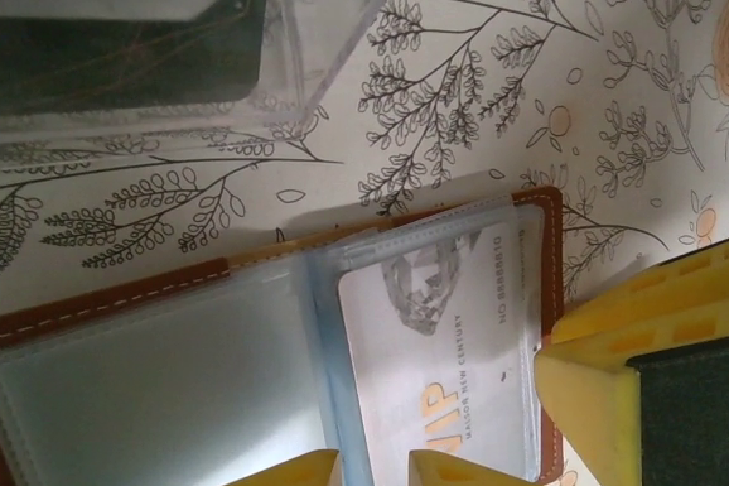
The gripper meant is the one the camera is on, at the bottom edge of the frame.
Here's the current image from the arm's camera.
[request] The white credit card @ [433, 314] closer than 8 centimetres to the fingertips?
[reply] yes
